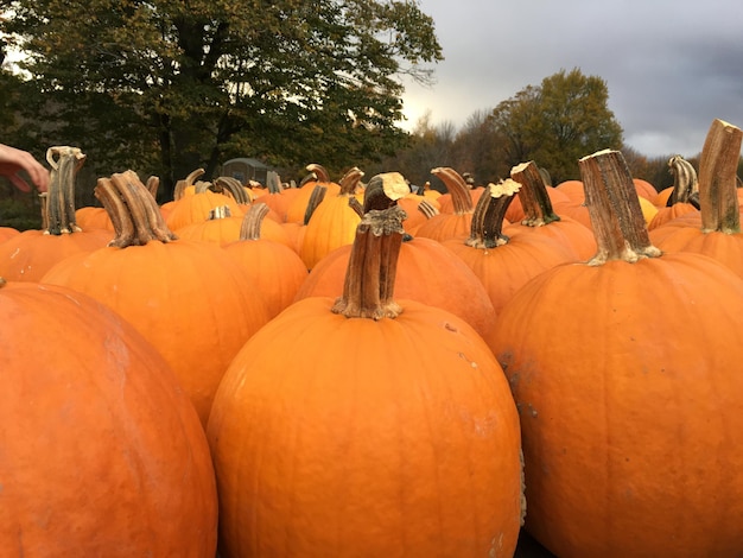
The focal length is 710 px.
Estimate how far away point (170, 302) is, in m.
0.723
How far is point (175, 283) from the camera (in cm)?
73.2
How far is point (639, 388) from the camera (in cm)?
60.6
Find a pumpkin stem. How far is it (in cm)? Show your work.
Pixel: (614, 209)
Edge pixels: (598, 151), (629, 261)
Apparent size = sqrt((629 - 598)^2 + (261 - 151)^2) = 114 px
True size: about 11.0 cm
Depth = focal length * true size / apparent size = 710 * 11.0 / 114 = 68.5 cm
